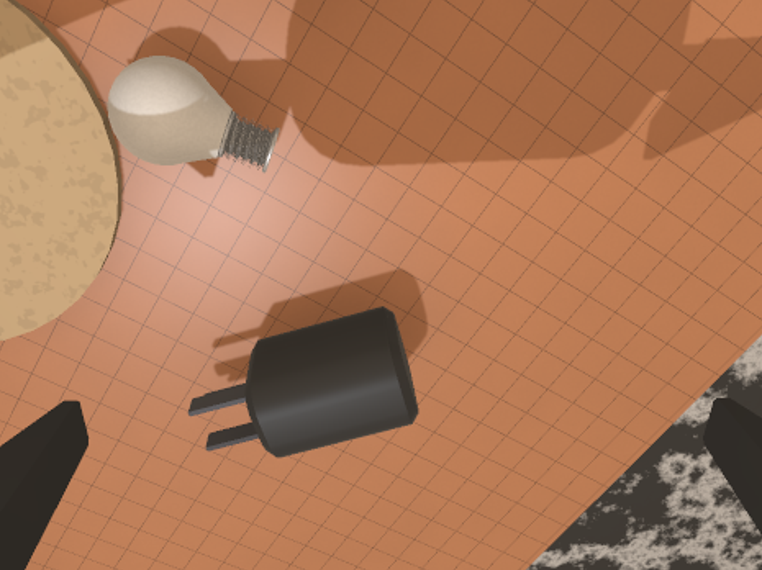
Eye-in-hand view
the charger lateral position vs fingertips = Left 1.6 centimeters
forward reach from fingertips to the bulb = 5.5 centimeters
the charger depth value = 17.0 centimeters
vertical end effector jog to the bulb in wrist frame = Up 4.0 centimeters
